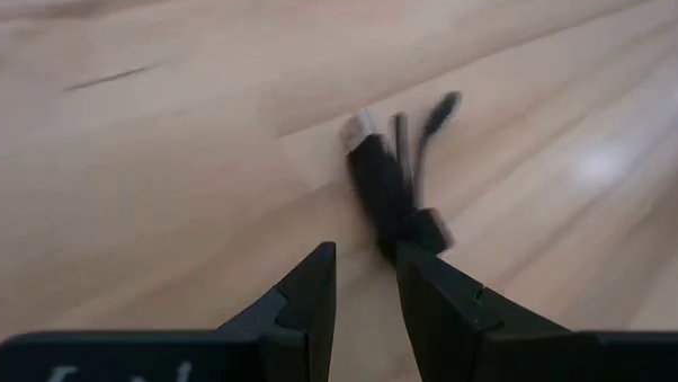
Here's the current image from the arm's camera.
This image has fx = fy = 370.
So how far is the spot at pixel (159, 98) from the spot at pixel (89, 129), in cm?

2.2

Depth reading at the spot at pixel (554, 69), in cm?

21.1

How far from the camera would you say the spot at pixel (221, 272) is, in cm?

10.4

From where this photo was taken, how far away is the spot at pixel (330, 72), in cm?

14.7

